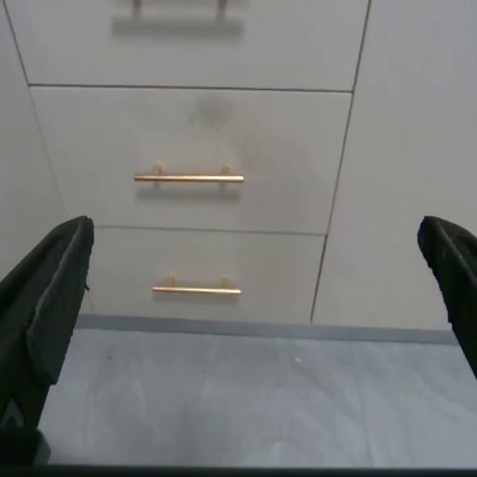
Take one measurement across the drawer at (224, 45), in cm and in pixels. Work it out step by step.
Real size ≈ 38.9 cm
Opposite edges: (19, 45), (359, 45)
Size in pixels = 359 - 19 = 340 px
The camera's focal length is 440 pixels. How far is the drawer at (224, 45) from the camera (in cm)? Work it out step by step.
Depth = focal length * real size / size in pixels = 440 * 38.9 / 340 = 50.3 cm
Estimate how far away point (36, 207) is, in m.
0.660
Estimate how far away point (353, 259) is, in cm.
67.1
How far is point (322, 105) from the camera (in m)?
0.524
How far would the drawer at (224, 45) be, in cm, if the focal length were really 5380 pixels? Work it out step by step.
Depth = focal length * real size / size in pixels = 5380 * 38.9 / 340 = 615.5 cm
